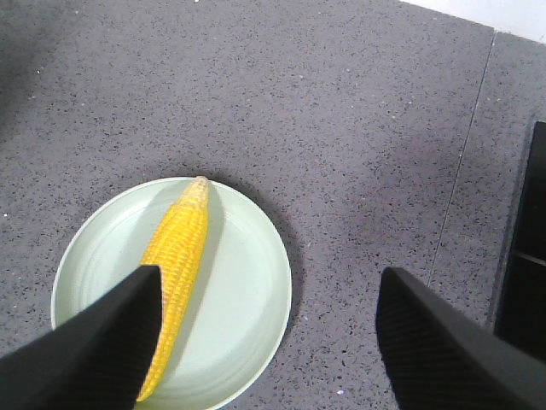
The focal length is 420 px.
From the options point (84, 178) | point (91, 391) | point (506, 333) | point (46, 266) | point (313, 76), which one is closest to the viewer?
point (91, 391)

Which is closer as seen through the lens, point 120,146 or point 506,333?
point 506,333

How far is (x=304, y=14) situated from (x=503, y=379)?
1.621ft

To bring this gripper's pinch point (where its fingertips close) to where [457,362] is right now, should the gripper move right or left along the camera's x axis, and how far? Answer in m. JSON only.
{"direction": "right", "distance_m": 0.034}

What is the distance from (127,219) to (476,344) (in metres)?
0.347

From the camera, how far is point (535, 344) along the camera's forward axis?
13.71 inches

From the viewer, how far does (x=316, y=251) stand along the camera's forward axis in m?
0.385

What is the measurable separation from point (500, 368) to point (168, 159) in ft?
1.271

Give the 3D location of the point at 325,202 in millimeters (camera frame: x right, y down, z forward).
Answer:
(51, 9, 403)

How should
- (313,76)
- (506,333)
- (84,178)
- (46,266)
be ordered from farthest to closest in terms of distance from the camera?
1. (313,76)
2. (84,178)
3. (46,266)
4. (506,333)

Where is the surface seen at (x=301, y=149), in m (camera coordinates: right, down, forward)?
(0.029, -0.043, 0.426)

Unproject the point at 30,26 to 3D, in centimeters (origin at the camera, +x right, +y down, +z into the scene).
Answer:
(-28.9, -19.9, 50.4)

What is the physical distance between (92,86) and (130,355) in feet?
1.420

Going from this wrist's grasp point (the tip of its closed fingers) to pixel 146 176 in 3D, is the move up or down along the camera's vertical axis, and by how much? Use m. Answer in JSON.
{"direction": "up", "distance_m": 0.046}

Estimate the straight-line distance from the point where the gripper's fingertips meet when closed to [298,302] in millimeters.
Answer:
256

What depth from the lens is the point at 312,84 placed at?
0.458 meters

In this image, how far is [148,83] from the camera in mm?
464

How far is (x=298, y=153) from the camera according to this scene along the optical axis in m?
0.424

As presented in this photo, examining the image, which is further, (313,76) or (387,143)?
(313,76)

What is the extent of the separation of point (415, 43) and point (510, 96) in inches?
4.62

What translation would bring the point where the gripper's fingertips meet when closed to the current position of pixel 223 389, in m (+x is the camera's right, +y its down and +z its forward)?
(-0.037, 0.120, 0.204)

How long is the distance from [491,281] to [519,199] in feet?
0.294

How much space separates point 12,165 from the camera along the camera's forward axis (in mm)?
426

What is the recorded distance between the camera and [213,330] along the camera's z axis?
0.350 m

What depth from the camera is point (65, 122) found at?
44.7 centimetres

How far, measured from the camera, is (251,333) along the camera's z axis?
1.138ft
